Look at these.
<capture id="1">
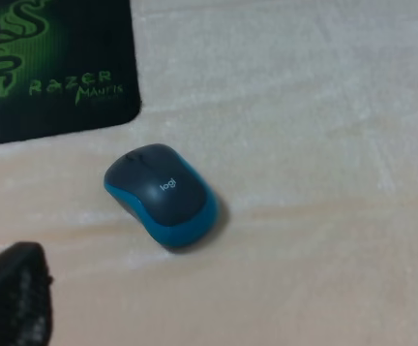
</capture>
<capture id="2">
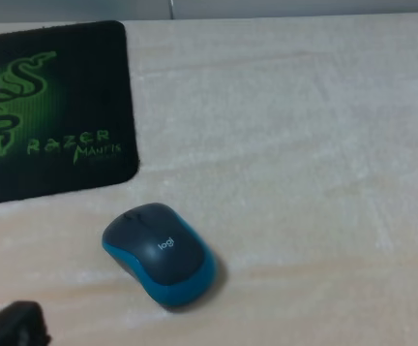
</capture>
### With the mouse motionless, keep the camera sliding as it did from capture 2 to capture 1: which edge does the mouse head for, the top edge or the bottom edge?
The top edge.

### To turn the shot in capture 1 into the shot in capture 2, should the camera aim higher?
Yes.

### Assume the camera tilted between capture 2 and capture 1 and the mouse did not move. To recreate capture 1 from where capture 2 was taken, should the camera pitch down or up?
Down.

